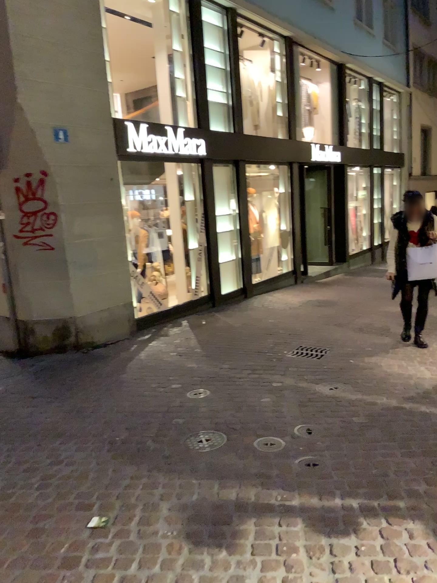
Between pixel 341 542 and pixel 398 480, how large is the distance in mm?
624

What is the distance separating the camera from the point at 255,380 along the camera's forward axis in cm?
445

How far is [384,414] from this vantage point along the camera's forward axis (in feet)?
11.3

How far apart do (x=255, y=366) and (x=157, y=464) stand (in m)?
2.07

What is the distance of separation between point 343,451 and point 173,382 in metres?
1.91

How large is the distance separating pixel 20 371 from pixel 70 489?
2.53m

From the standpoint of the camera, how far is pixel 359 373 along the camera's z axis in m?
4.41

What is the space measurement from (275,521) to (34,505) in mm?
1272

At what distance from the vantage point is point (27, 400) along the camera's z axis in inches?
162

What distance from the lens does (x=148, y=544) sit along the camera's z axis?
2.21 m

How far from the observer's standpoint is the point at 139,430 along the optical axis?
11.3 ft

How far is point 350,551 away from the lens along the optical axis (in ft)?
6.82

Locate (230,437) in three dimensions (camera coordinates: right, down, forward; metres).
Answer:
(0.08, 1.03, 3.28)

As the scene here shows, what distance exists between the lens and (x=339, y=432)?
3.24 m

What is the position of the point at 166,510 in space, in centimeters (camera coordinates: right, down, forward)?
(-26, 114, 247)

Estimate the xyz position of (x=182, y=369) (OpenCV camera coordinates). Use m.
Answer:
(-0.36, 0.84, 4.88)

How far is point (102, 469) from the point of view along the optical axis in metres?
2.92
